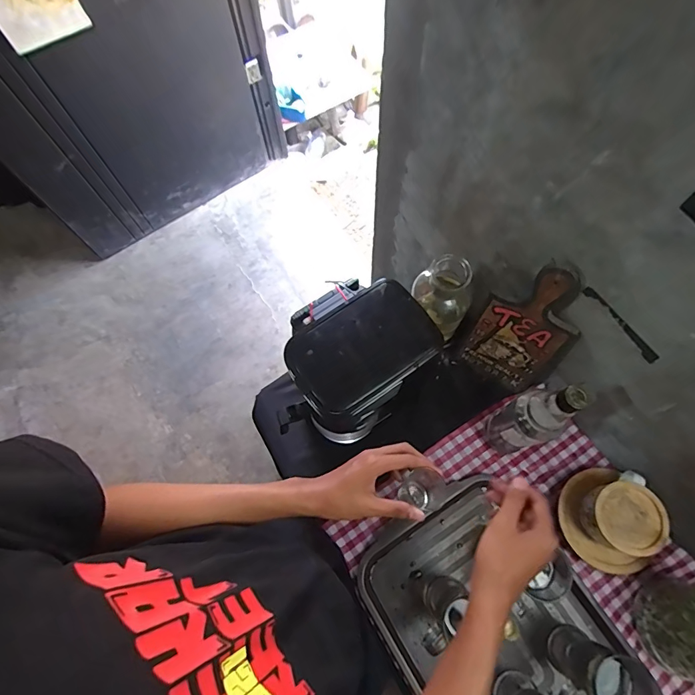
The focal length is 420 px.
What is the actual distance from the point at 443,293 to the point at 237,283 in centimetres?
120.1

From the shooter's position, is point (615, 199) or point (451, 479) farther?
point (451, 479)

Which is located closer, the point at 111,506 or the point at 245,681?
the point at 245,681

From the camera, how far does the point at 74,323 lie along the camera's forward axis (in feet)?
5.378

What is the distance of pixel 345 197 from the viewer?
217.6 cm

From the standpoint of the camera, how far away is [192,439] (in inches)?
59.00

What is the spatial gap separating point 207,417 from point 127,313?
21.60 inches

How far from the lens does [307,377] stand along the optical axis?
547 millimetres

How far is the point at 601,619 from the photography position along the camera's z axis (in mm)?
633

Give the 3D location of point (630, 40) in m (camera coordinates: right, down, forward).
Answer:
(0.252, -0.273, 0.370)

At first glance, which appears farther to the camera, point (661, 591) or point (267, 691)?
point (661, 591)

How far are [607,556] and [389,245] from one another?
0.786 metres

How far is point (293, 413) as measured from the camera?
2.113 ft

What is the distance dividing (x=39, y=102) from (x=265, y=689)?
1.461 metres

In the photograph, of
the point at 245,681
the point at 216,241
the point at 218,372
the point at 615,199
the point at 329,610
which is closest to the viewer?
the point at 245,681

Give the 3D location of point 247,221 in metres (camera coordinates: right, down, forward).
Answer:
(-0.440, -0.558, 1.839)

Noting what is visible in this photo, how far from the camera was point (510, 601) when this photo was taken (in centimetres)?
39.9

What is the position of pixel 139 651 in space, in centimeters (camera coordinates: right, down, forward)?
(-10.8, 15.8, 21.6)

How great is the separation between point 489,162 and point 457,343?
12.92 inches

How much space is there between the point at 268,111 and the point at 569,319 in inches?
65.99

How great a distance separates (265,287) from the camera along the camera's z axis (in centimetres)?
173.3

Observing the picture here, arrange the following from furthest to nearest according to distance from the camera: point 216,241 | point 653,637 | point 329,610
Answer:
1. point 216,241
2. point 653,637
3. point 329,610

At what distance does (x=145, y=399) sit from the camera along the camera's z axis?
1547mm
